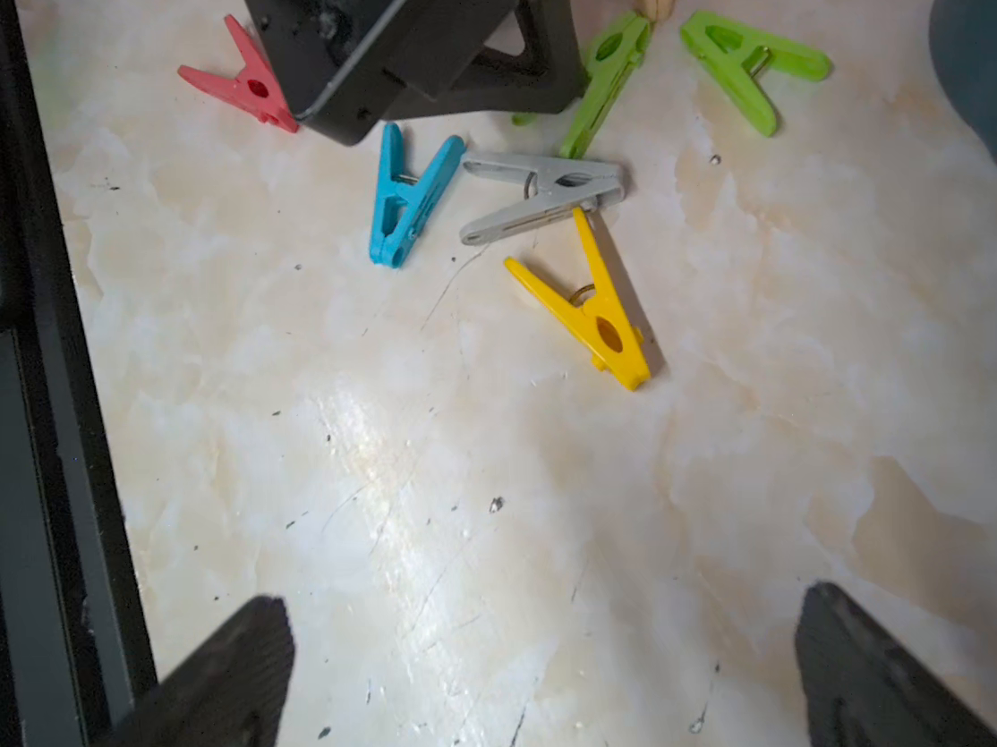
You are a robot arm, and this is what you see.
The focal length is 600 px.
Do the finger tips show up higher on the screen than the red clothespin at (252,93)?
No

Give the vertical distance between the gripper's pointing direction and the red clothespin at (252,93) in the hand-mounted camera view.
Up by 4.7 centimetres

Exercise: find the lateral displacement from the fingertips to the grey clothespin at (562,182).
Right by 0.3 centimetres

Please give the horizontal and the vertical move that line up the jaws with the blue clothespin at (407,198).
Left by 5.0 centimetres; up by 2.1 centimetres

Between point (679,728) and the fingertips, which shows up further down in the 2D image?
Point (679,728)

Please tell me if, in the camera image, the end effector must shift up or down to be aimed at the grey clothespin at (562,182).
Up

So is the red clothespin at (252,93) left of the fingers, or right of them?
Left

